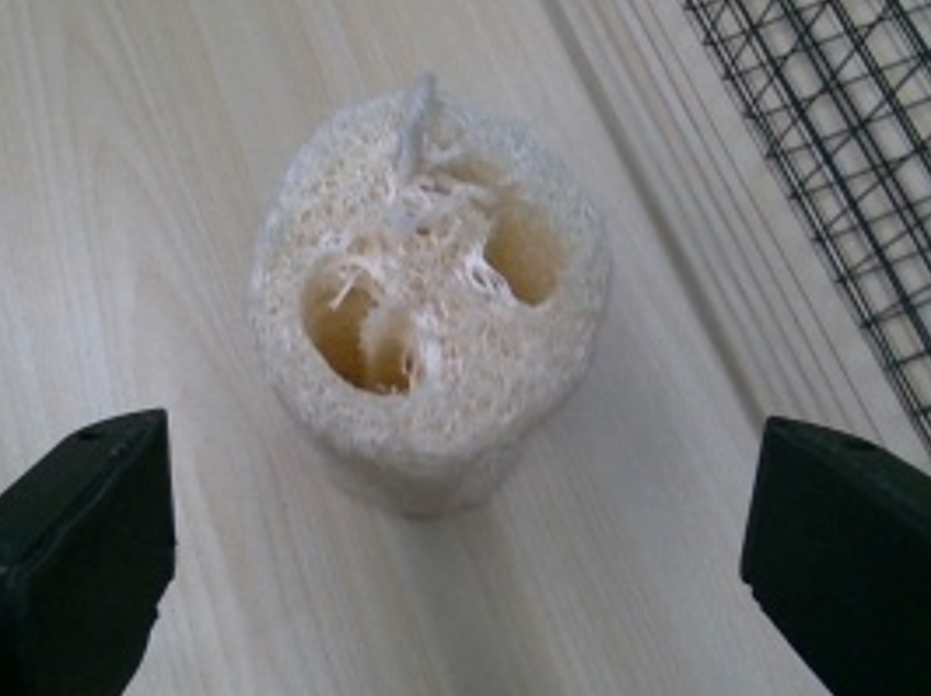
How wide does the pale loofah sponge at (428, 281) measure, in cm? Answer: Around 5.8 centimetres, I'd say.
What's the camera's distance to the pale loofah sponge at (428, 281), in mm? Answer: 127 millimetres.
